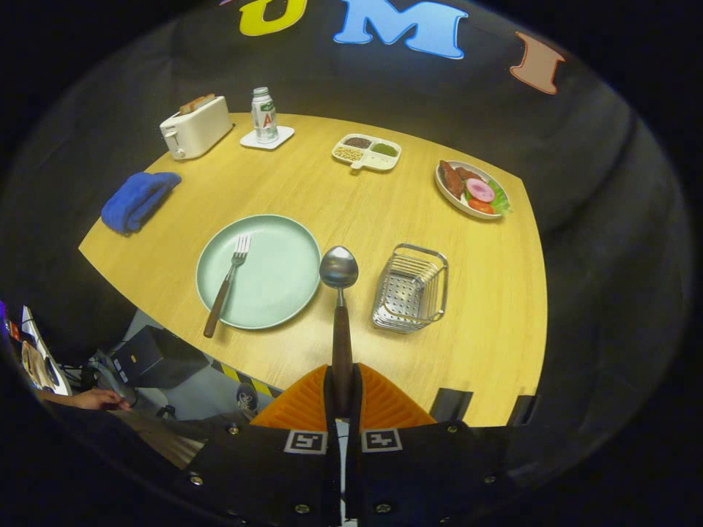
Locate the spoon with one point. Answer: column 340, row 282
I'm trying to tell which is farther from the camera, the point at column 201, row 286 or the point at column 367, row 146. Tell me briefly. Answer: The point at column 367, row 146, by depth.
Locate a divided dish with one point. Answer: column 368, row 151
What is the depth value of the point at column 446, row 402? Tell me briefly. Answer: Its depth is about 27.1 cm.
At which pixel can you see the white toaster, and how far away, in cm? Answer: column 195, row 126, 42.9 cm
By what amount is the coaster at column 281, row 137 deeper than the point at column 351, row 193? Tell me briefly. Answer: Approximately 9.6 cm.
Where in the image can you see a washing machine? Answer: I can't spot any washing machine.
